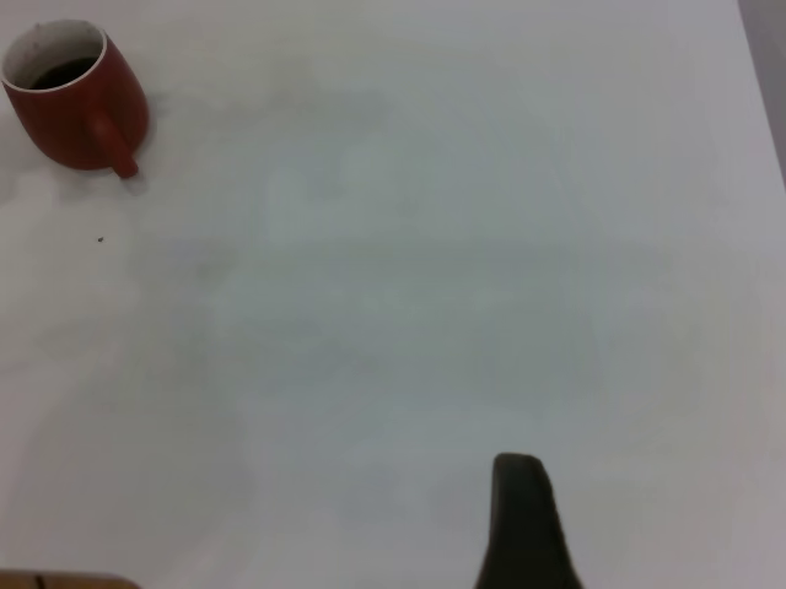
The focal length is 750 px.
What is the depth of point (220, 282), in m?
0.554
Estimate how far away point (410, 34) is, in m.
0.673
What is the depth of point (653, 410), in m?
0.495
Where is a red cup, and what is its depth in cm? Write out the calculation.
Pixel: (86, 122)
Opposite edges: (34, 27), (125, 177)
Size in pixels = sqrt((125 - 34)^2 + (177 - 27)^2) = 175 px
Physical size: about 12.8 cm
Depth = focal length * physical size / size in pixels = 750 * 12.8 / 175 = 54.9 cm
